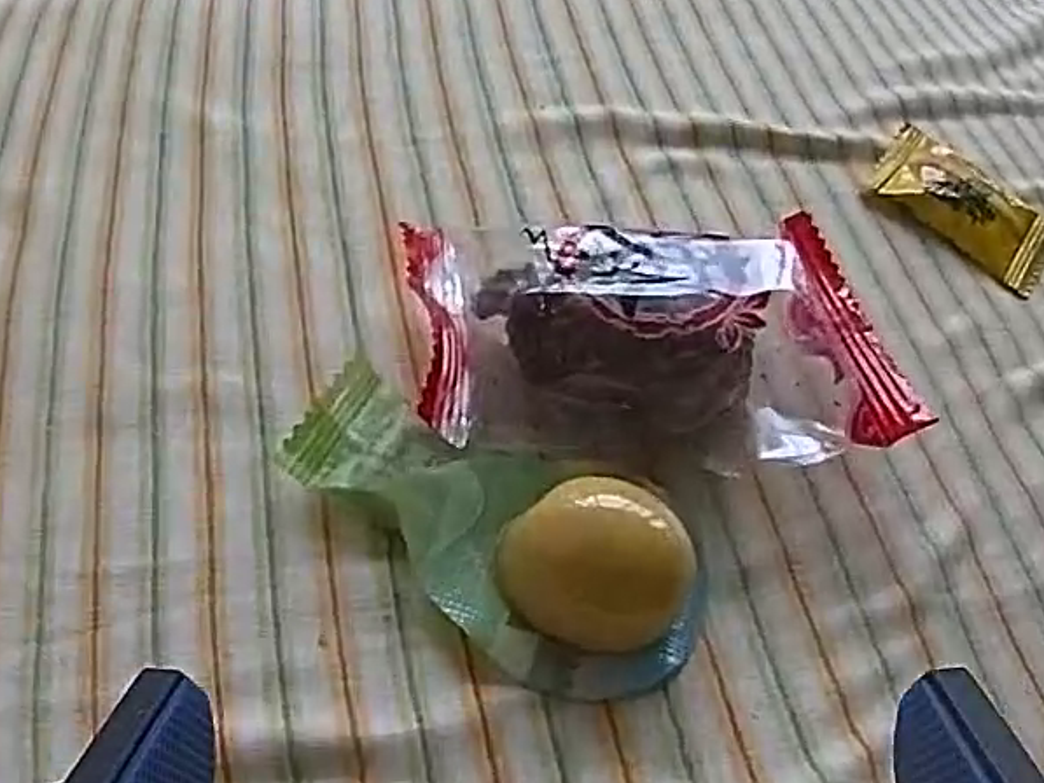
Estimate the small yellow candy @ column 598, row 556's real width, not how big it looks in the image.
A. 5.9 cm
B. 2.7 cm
B. 2.7 cm
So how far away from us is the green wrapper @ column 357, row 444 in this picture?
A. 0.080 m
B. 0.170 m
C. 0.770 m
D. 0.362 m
B. 0.170 m
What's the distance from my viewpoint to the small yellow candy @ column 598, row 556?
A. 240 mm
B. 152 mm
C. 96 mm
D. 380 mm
B. 152 mm
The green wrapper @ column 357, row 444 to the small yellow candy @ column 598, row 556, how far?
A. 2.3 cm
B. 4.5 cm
B. 4.5 cm
